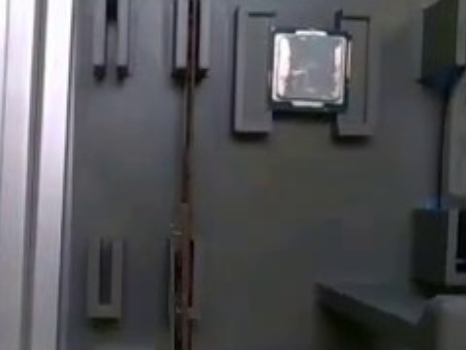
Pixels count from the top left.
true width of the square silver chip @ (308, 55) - 33 millimetres
